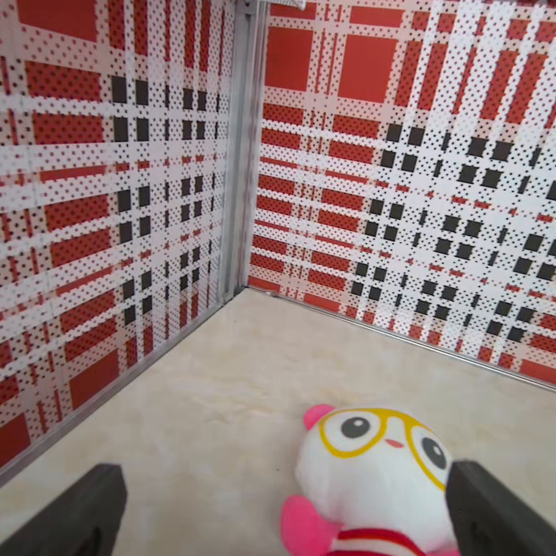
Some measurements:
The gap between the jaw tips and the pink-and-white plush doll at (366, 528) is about fifteen centimetres.
